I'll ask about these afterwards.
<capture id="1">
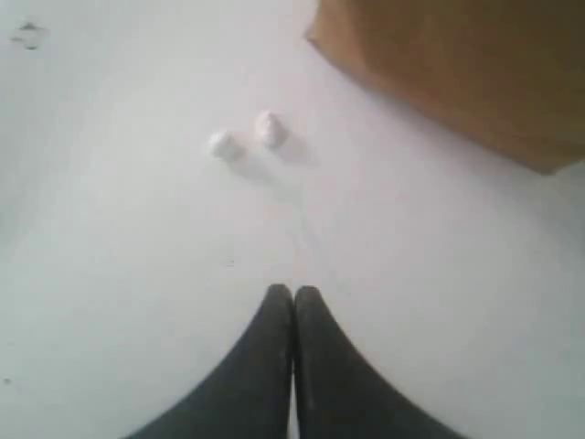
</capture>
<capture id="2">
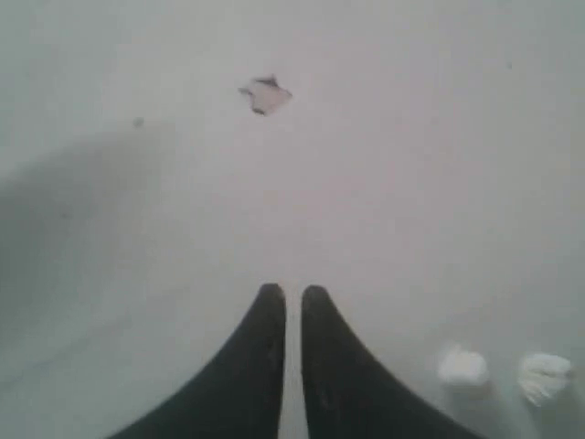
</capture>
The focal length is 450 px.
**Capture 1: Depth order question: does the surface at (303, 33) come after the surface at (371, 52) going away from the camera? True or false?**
true

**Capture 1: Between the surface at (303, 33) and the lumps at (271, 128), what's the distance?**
roughly 0.083 metres

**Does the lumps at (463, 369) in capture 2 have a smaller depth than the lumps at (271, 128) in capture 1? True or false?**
true

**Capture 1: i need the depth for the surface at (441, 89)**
roughly 0.266 metres

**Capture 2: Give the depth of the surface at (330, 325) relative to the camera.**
roughly 0.095 metres

